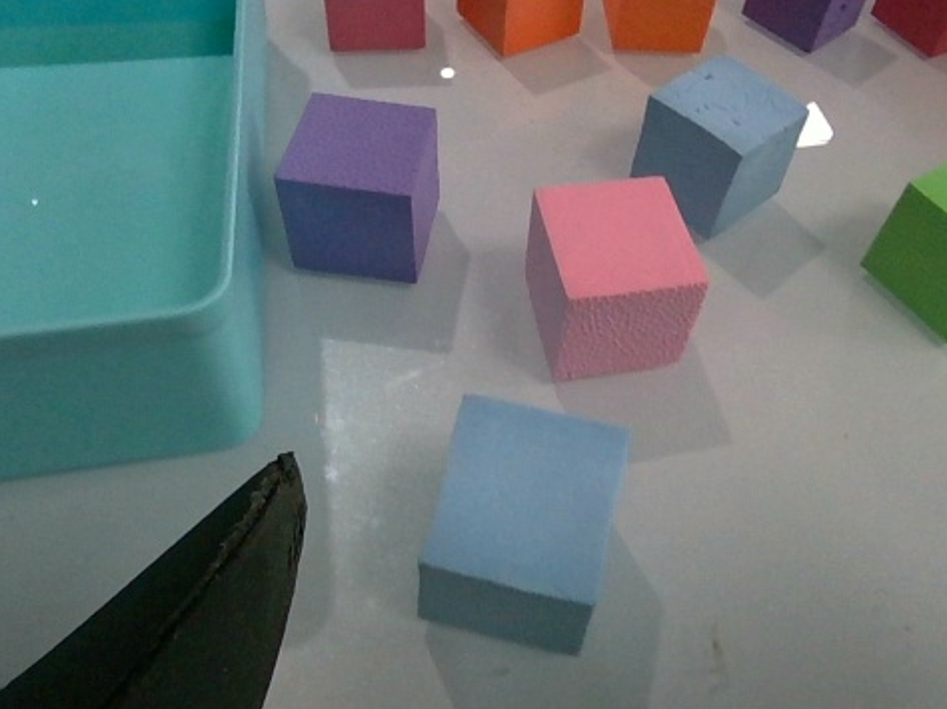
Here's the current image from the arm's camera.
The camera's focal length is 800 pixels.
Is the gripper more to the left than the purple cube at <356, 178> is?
no

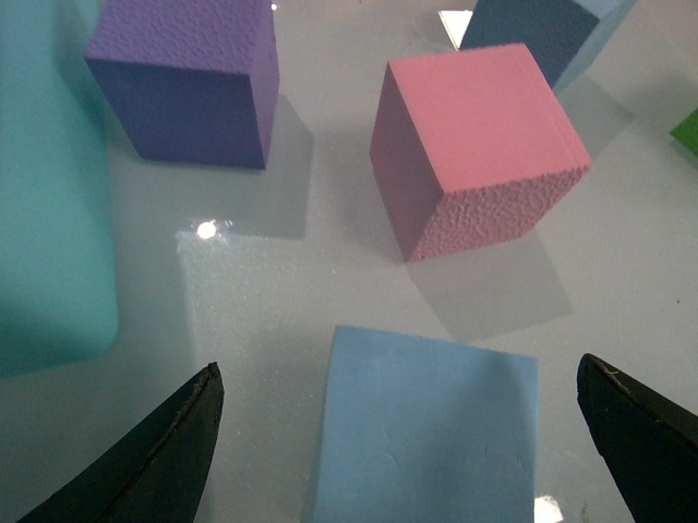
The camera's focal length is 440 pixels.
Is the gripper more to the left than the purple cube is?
no

